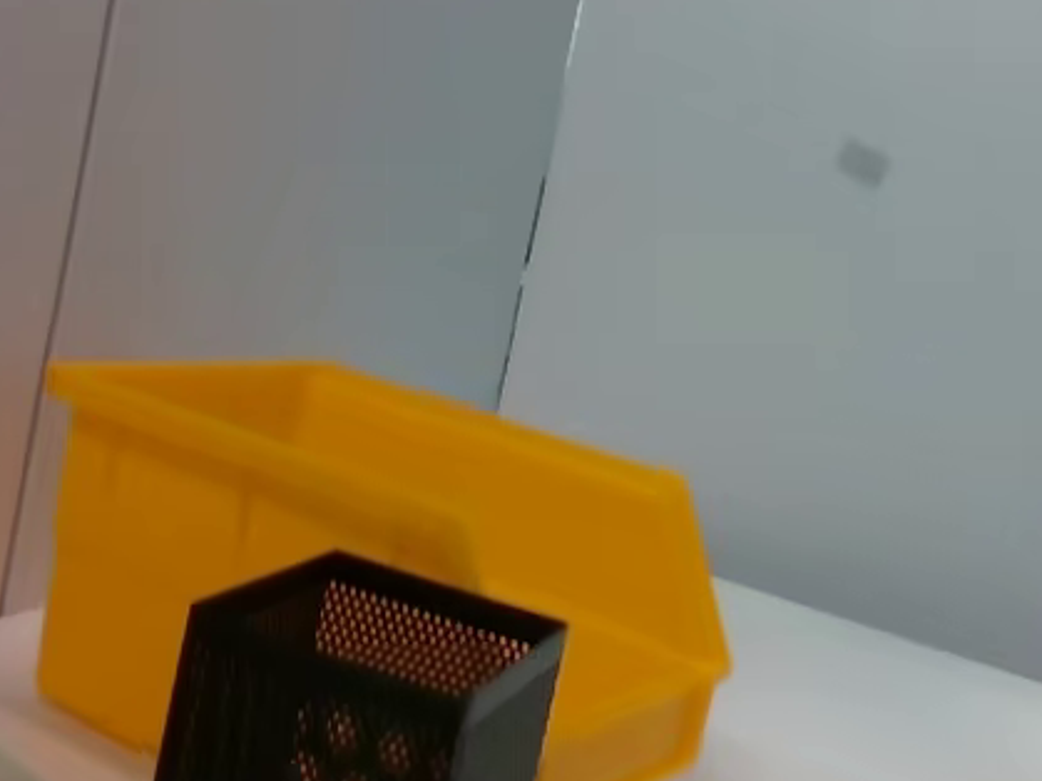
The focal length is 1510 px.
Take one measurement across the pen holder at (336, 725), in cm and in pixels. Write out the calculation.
Physical size ≈ 9.6 cm
Edge pixels: (167, 704), (536, 775)
Size in pixels = √((536 − 167)² + (775 − 704)²) = 376 px
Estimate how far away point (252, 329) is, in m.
0.730
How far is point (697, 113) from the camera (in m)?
0.966
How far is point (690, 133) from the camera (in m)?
0.967
